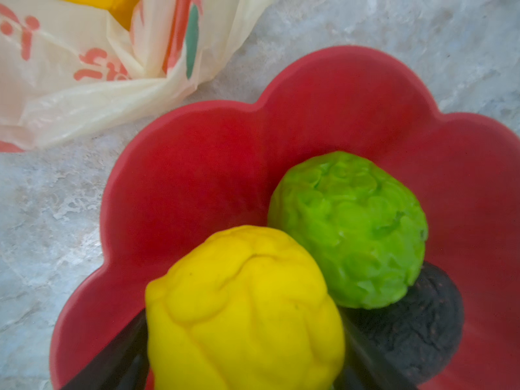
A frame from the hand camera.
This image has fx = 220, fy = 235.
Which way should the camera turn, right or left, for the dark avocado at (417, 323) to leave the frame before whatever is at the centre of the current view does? Left
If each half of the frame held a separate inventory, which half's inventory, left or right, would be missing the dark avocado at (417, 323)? Left
